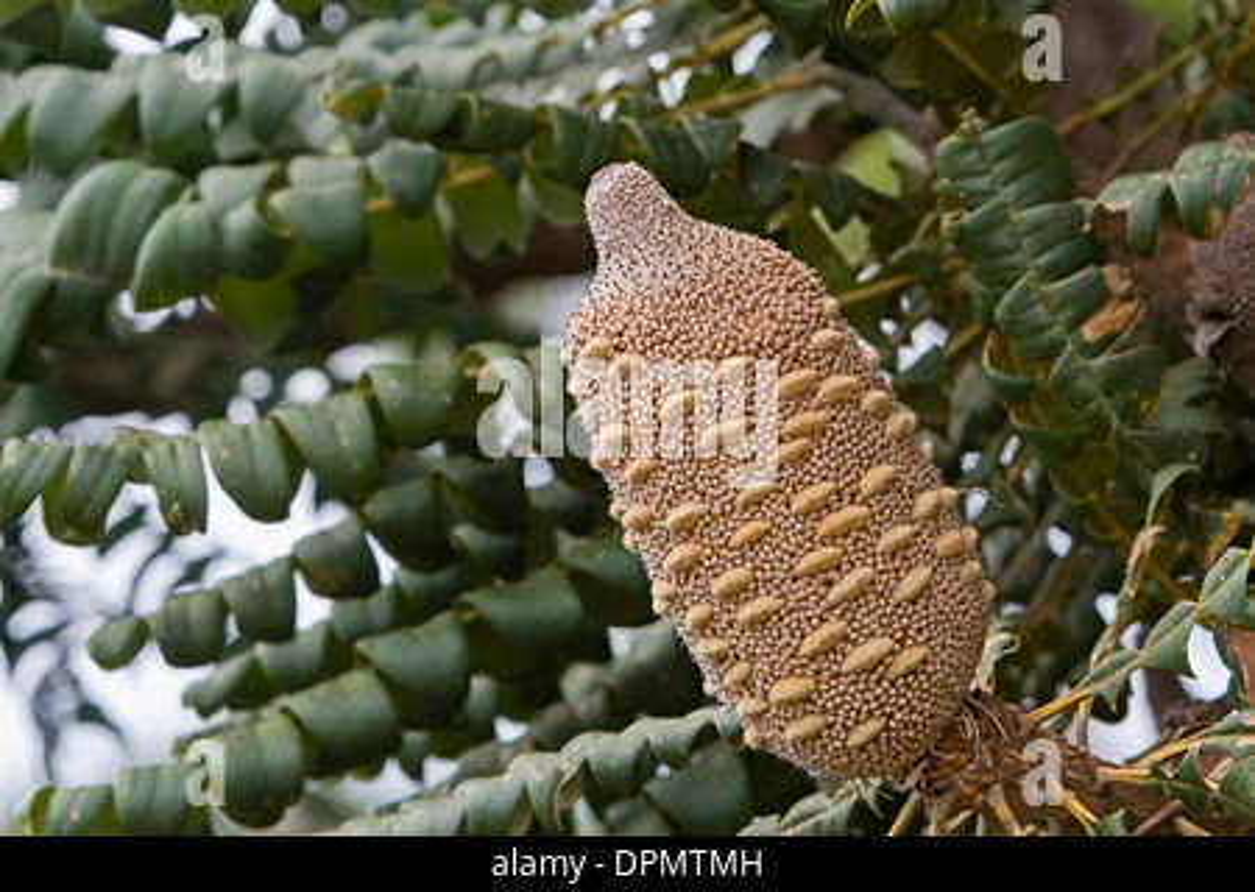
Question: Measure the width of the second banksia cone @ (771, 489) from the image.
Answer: 8.0 cm

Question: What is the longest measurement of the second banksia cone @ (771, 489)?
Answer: 17.5 cm

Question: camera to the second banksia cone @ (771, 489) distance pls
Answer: 77.0 cm

